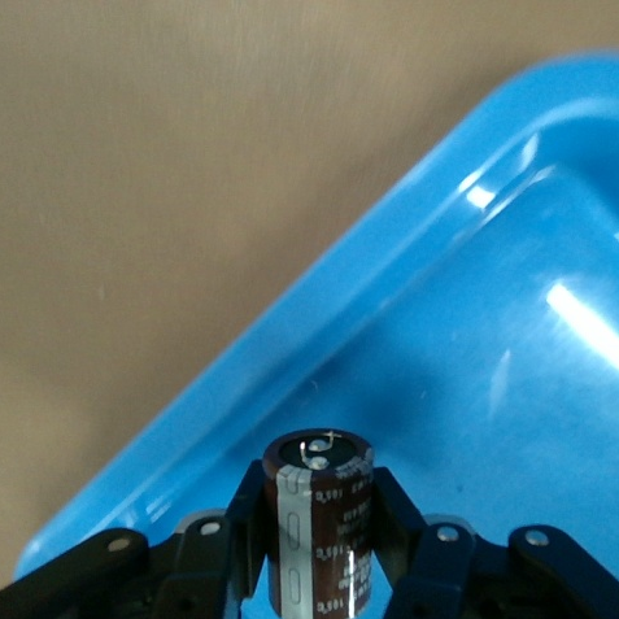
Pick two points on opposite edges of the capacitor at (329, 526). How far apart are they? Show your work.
Physical size ≈ 2.4 cm
Endpoints: (275, 526), (369, 526)
Size in the image = 369 - 275 = 94 px
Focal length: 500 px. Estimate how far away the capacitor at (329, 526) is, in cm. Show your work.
Depth = focal length · physical size / size in the image = 500 · 2.4 / 94 = 12.8 cm
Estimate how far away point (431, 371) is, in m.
0.165
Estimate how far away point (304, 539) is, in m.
0.124
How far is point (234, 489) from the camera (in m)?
0.181
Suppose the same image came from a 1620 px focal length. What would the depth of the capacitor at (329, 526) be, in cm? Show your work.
Depth = focal length · physical size / size in the image = 1620 · 2.4 / 94 = 41.4 cm
